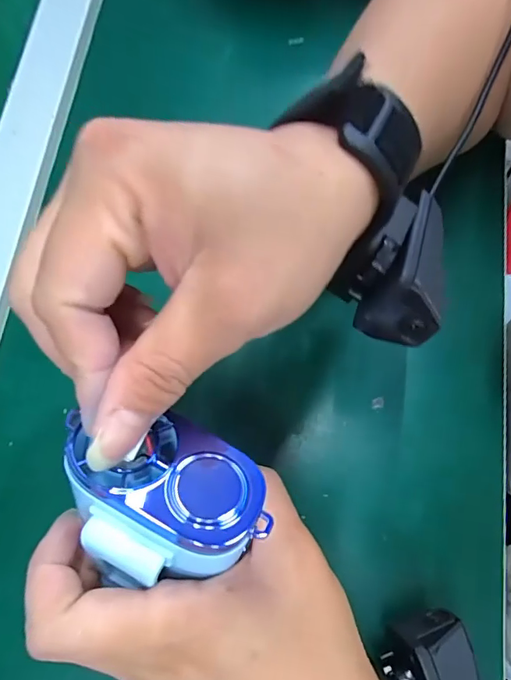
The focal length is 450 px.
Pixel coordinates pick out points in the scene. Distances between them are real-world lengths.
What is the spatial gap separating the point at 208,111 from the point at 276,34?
7.1 centimetres

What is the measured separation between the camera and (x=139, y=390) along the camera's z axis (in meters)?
0.127

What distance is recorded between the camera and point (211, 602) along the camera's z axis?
0.439 ft

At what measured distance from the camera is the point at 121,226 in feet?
0.396

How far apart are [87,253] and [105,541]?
0.287 feet

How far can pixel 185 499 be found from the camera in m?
0.136

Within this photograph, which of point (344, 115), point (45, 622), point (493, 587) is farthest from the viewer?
point (493, 587)

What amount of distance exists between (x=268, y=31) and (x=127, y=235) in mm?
310

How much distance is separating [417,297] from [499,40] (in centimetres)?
14.6

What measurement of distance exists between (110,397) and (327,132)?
0.352 ft

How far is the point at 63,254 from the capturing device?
0.120 m

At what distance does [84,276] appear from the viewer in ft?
0.401

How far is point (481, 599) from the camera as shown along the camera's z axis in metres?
0.214

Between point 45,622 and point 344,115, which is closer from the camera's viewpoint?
point 45,622

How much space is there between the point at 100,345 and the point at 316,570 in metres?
0.110

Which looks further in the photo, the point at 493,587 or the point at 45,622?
the point at 493,587

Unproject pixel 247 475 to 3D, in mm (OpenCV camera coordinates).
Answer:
(-3, 47, 144)

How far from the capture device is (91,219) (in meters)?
0.119

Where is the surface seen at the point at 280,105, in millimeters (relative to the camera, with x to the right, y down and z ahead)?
(19, -171, 377)

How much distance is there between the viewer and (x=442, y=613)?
0.188 metres

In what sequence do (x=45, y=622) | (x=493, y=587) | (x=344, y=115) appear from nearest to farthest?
(x=45, y=622) < (x=344, y=115) < (x=493, y=587)

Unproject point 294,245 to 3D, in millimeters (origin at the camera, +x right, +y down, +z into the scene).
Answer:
(11, -24, 132)
